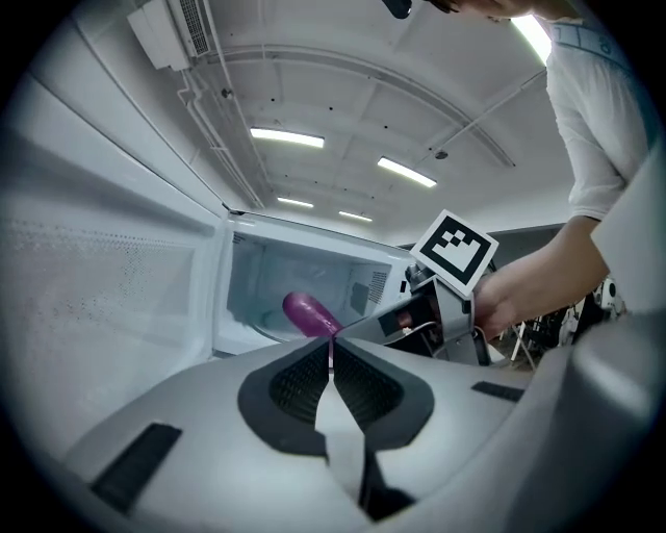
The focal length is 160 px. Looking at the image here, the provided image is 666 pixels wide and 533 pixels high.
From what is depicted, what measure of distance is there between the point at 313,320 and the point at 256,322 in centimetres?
20.3

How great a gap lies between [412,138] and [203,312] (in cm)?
360.7

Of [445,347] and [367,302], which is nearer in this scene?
[445,347]

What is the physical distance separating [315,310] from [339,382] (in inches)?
3.54

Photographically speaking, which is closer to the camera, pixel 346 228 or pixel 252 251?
pixel 252 251

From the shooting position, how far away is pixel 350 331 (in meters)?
0.149

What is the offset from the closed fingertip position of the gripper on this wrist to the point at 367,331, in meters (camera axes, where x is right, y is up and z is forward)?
(0.025, -0.010, 0.031)

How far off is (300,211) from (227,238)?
5485mm

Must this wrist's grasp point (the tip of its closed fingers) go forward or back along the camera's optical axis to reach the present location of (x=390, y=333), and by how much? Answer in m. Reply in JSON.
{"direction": "forward", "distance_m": 0.022}

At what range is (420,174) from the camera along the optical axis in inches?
91.11

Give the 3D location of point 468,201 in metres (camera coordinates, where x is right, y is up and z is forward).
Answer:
(3.018, 1.409, 2.710)

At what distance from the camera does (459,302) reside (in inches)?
4.23

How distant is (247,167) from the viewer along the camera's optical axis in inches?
129.98

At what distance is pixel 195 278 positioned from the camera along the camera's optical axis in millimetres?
150

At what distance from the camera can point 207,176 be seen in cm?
246.6

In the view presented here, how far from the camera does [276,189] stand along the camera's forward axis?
5151 mm

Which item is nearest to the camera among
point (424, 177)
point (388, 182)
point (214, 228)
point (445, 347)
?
point (445, 347)

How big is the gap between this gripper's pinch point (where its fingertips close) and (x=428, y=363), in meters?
0.061

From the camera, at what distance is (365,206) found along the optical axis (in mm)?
5283

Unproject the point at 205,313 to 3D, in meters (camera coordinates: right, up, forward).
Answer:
(-0.180, -0.070, 0.182)

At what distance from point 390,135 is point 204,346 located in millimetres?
3580

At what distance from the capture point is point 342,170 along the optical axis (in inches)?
145.27

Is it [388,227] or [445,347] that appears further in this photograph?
[388,227]

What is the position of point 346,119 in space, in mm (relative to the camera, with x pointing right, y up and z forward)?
(232, 2570, 2180)

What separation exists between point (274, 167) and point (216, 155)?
170.2 cm

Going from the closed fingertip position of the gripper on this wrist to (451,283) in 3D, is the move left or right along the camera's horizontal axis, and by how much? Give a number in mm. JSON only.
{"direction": "right", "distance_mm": 88}

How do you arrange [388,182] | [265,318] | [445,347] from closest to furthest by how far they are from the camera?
1. [445,347]
2. [265,318]
3. [388,182]
